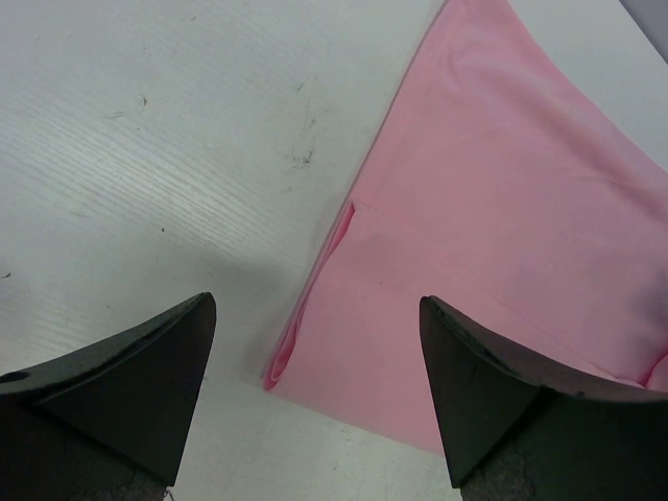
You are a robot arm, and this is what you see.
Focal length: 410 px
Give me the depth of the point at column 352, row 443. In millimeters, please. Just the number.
282
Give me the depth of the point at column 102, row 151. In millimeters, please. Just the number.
213
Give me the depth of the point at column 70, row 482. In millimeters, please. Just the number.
70
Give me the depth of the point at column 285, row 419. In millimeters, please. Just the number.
262
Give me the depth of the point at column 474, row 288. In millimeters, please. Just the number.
316
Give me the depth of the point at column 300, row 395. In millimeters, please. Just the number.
265
